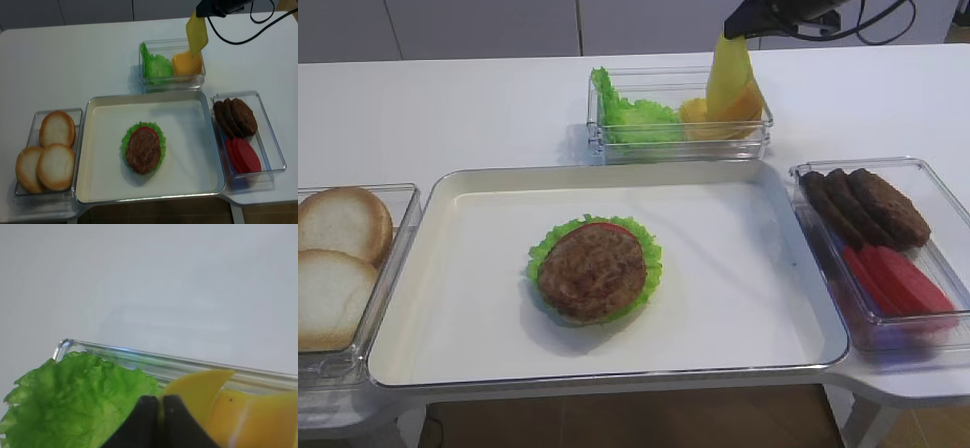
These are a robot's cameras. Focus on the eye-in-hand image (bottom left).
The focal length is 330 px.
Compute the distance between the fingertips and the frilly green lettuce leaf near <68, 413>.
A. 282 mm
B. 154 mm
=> B
